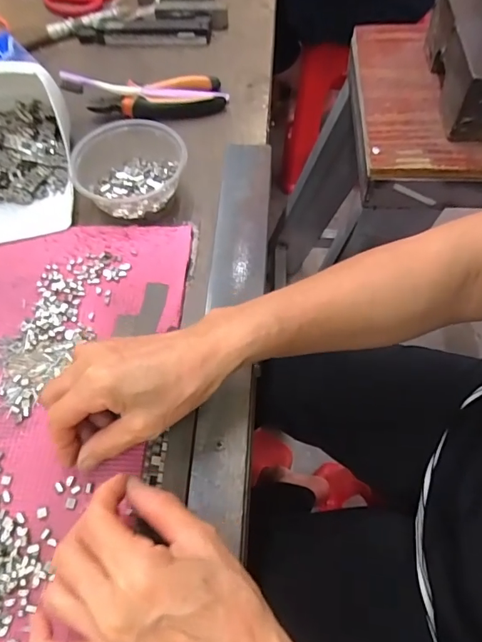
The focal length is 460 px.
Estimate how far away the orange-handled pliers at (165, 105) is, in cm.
53.0
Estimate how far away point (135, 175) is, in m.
0.43
